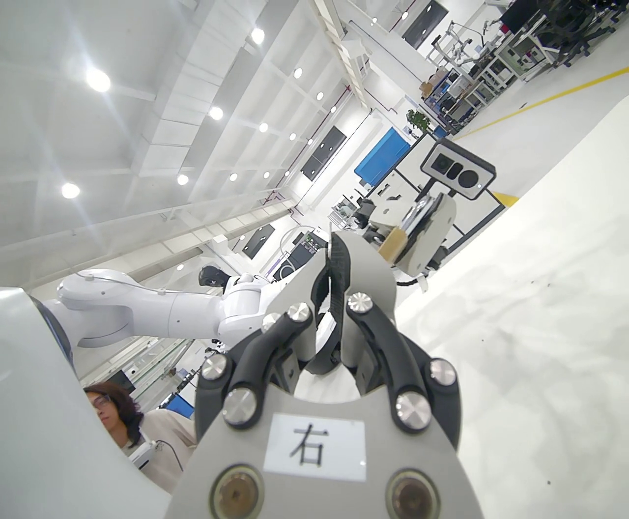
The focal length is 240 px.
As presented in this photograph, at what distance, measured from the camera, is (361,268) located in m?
0.100

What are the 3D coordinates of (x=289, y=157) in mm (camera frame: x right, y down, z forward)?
(-742, -2393, 6220)

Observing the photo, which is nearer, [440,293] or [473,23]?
[440,293]

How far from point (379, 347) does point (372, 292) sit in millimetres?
26

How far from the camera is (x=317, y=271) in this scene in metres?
0.110

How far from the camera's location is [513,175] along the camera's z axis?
2146 millimetres

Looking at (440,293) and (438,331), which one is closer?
(438,331)

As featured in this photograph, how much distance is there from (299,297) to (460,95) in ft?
20.776

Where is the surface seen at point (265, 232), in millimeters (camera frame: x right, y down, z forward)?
(-1353, -367, 6064)

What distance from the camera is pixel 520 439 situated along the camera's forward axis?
0.587 feet

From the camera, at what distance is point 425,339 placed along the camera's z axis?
1.275 ft

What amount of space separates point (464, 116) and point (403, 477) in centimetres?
648.1

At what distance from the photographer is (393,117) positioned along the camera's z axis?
5.730m

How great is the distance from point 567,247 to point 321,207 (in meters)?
5.788

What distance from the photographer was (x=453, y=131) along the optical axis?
5.099 metres

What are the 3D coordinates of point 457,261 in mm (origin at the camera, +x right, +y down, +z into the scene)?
(285, 30, 473)

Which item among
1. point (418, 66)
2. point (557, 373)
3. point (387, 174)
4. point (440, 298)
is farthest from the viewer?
point (418, 66)

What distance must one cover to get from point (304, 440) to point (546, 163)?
2.659 metres

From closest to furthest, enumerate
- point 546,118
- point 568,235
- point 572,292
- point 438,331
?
1. point 572,292
2. point 568,235
3. point 438,331
4. point 546,118

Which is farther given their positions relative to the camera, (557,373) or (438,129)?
(438,129)

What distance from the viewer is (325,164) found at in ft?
19.870

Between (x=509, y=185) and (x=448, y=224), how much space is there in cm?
261.7

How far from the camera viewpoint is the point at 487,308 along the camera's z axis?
31.9 cm
